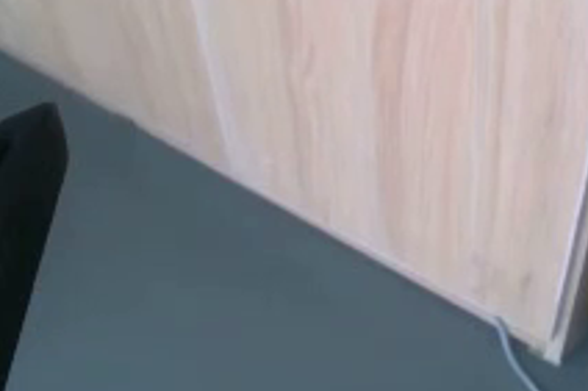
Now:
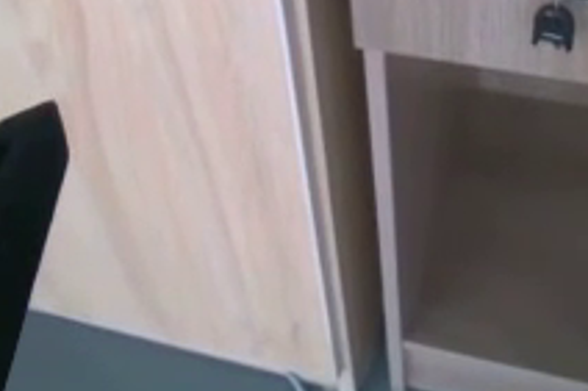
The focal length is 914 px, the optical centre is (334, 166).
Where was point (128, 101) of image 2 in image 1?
[447, 16]
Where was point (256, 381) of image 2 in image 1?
[466, 323]
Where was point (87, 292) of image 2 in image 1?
[331, 196]
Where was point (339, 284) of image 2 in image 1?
out of view
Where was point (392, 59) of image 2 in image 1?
out of view
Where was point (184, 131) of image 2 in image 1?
[491, 57]
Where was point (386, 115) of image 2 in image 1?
out of view
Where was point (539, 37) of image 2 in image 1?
out of view
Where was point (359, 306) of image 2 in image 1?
out of view
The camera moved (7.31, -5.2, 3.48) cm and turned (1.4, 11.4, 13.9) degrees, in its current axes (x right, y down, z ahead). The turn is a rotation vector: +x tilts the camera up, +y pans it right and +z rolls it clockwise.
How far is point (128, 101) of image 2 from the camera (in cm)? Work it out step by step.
In image 1: (447, 16)
Lens distortion: small
With the camera's turn undone = (447, 16) rotated by (-1.4, -11.4, -13.9) degrees = (230, 38)
Shift in x = 230 - 128 = 102 px
Pixels from centre = 230 - 334 = -104 px
Depth = (focal length × move right - pixels from centre × move ahead) / shift = (914 × 7.31 - (-104) × 3.48) / 102 = (6681.34 - (-361.92)) / 102 = 7043.26 / 102 = 69.1 cm
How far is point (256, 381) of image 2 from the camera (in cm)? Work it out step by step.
In image 1: (466, 323)
Lens distortion: small
With the camera's turn undone = (466, 323) rotated by (-1.4, -11.4, -13.9) degrees = (321, 330)
Shift in x = 321 - 256 = 65 px
Pixels from centre = 321 - 334 = -13 px
Depth = (focal length × move right - pixels from centre × move ahead) / shift = (914 × 7.31 - (-13) × 3.48) / 65 = (6681.34 - (-45.24)) / 65 = 6726.58 / 65 = 103.5 cm
